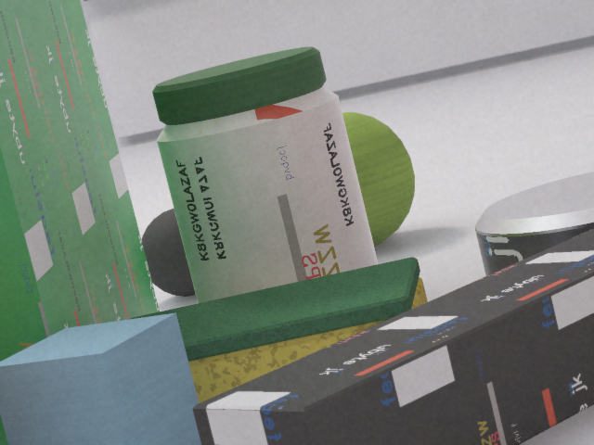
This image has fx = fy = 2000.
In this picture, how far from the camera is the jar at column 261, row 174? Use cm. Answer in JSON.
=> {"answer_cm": 71.8}
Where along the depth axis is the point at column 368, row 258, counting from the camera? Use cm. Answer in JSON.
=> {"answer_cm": 74.3}
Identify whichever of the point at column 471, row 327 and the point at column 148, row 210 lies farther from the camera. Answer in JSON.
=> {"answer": "point at column 148, row 210"}
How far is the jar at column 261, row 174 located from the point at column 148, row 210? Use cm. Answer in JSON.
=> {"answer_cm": 51.4}
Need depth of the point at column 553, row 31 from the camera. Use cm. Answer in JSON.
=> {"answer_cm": 157.2}
